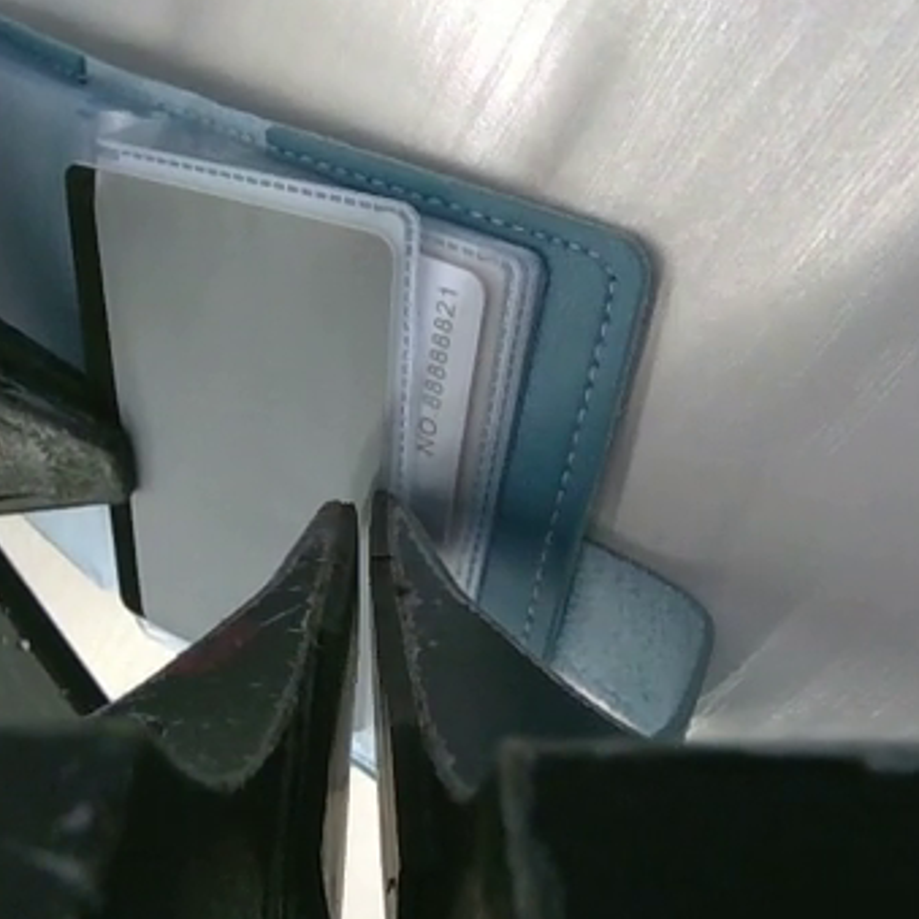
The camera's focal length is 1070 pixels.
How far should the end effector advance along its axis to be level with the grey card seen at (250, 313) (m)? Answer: Looks like 0.023 m.
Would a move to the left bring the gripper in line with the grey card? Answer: yes
